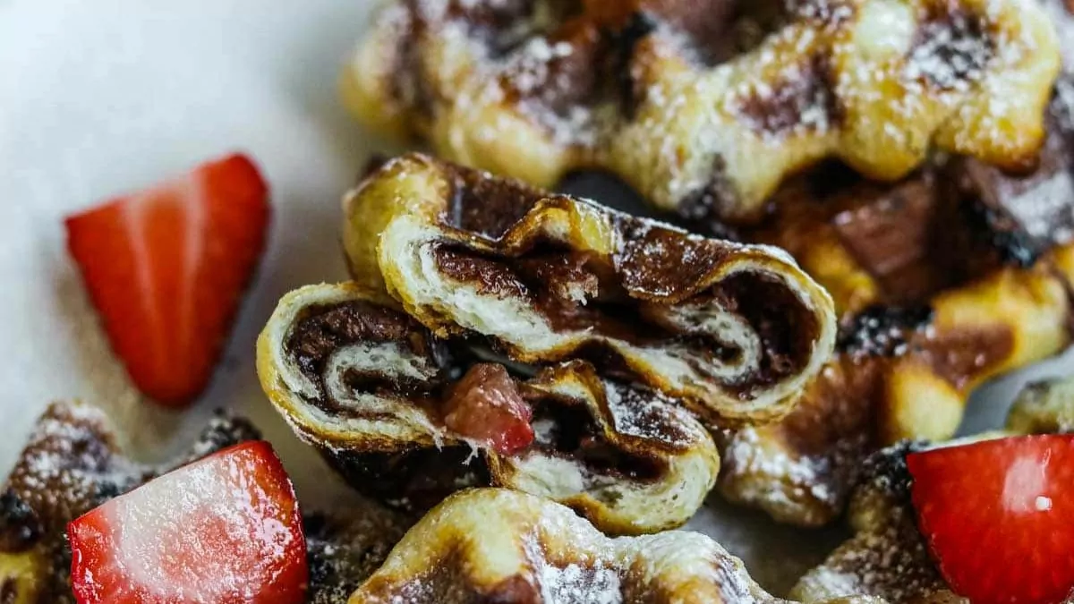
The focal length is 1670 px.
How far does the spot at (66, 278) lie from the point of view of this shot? 0.274 metres
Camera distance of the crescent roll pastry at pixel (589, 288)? 0.216 metres
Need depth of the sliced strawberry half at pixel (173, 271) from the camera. 0.273 metres
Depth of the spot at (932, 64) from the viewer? 0.247 metres
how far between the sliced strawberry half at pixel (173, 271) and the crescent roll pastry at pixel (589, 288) 0.087 metres
